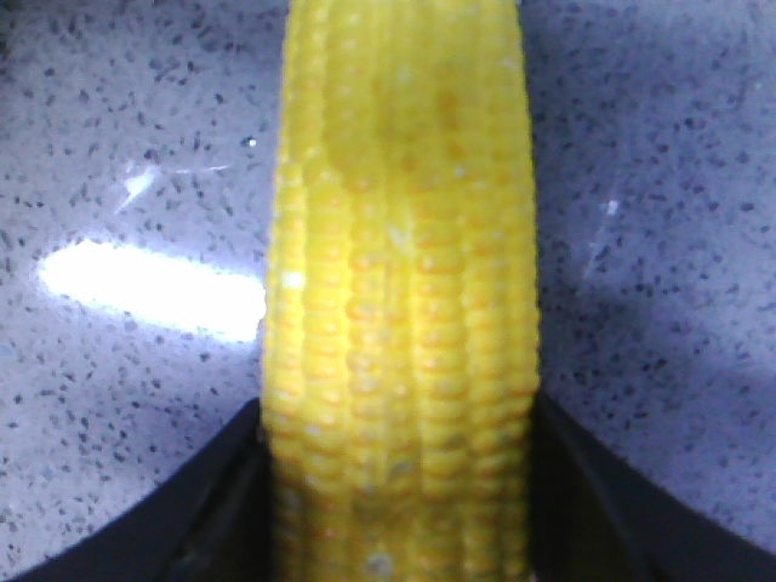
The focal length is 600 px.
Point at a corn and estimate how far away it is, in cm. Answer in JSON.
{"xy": [403, 320], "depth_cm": 8.3}
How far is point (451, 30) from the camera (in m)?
0.088
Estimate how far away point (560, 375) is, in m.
0.133
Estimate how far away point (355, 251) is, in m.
0.084
